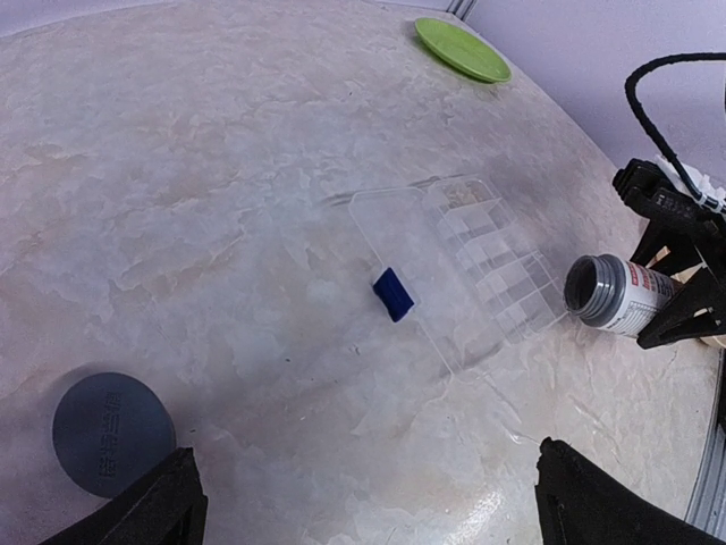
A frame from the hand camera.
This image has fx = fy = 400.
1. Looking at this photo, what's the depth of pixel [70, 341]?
approx. 15 cm
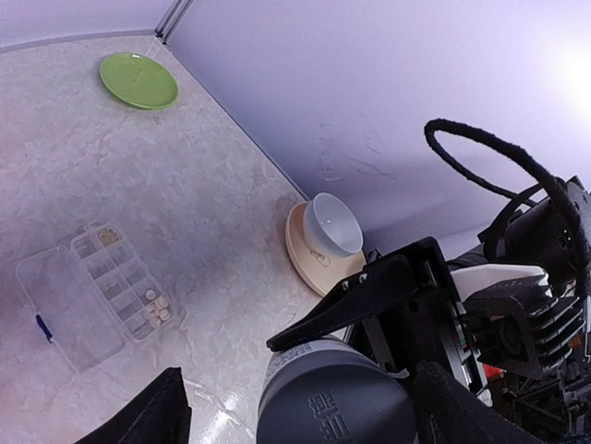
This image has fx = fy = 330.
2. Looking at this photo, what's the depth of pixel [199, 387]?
approx. 31 cm
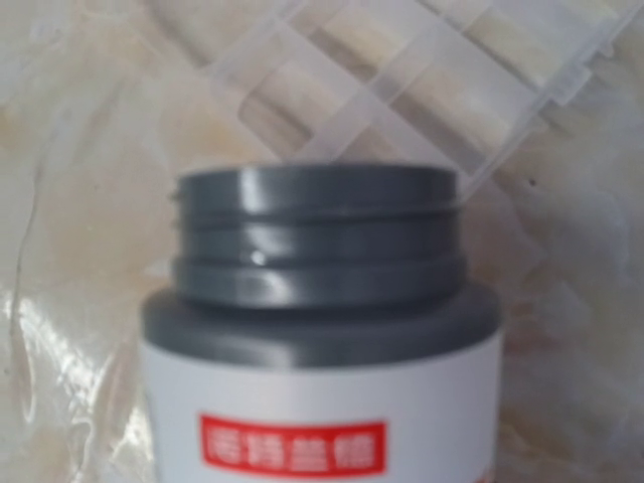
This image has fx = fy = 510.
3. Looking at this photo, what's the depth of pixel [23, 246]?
approx. 14 cm
